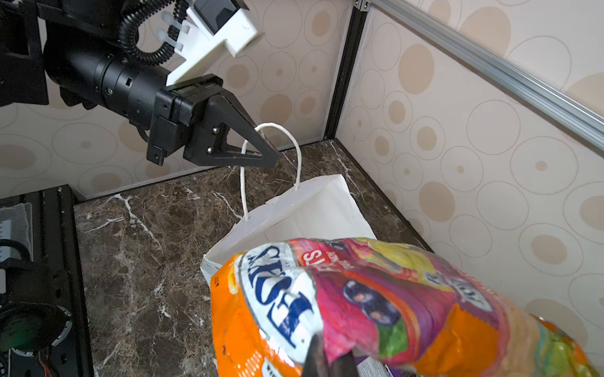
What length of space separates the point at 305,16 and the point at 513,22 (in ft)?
1.46

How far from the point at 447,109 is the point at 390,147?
0.655 ft

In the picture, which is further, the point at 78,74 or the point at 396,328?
the point at 78,74

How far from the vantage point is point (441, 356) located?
92mm

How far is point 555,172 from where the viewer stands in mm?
432

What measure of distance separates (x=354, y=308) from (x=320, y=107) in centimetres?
86.3

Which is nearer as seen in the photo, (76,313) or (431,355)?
(431,355)

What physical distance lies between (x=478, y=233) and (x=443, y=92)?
322 millimetres

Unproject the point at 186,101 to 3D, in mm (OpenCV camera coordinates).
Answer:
(-94, -67, 234)

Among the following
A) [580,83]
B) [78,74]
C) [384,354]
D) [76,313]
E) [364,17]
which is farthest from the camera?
[364,17]

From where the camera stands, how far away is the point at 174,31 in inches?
9.16

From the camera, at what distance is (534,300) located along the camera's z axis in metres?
0.52

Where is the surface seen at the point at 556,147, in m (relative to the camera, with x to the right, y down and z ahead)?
(0.446, -0.068, 0.423)

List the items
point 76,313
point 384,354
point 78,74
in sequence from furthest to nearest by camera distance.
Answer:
point 76,313 > point 78,74 > point 384,354

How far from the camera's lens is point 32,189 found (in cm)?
64.3

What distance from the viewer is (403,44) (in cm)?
63.8

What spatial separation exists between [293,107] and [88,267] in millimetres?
608

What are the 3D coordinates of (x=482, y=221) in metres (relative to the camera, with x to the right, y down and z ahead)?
(0.419, 0.073, 0.576)

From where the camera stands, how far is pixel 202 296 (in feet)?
1.79

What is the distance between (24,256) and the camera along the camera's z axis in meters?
0.48

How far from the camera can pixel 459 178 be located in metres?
0.60

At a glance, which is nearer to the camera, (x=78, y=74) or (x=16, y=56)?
(x=16, y=56)

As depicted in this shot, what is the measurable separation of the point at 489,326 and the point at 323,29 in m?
0.76
